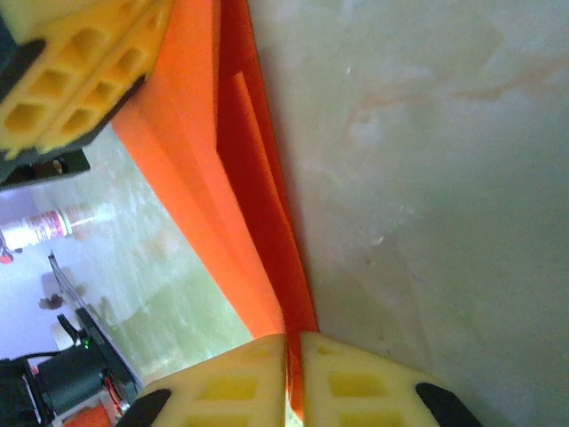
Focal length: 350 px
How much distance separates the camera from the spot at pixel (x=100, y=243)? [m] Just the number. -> 0.254
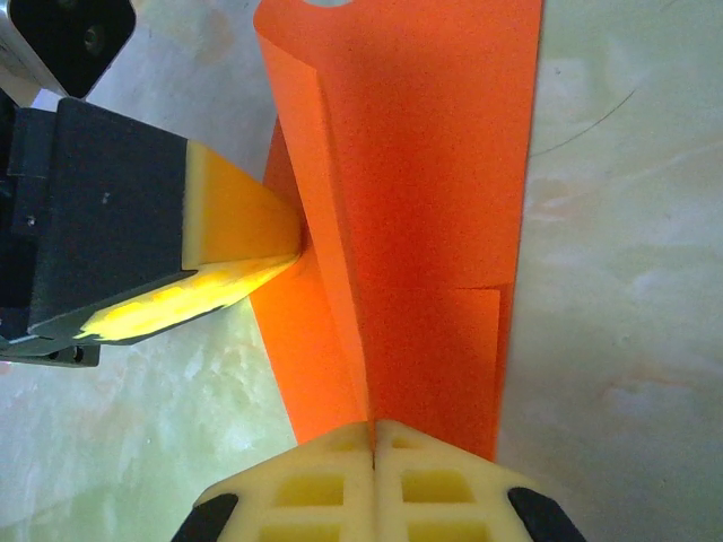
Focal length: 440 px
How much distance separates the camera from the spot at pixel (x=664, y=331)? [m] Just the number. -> 0.073
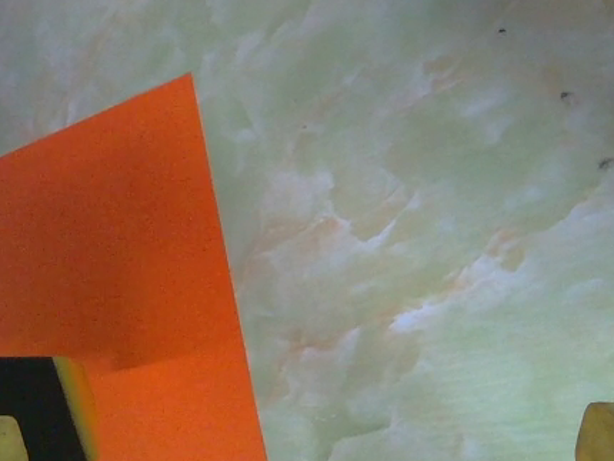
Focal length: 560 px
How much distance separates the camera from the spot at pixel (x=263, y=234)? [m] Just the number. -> 0.174
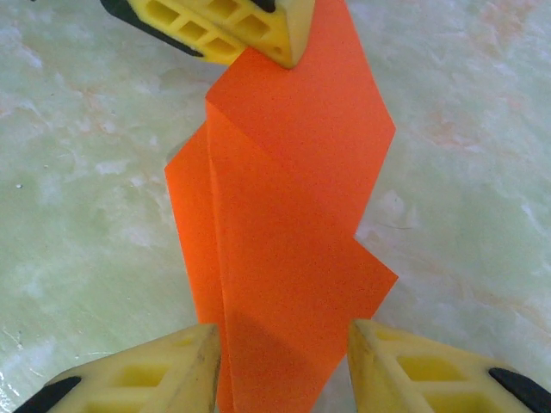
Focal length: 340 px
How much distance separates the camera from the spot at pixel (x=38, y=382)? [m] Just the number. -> 0.121
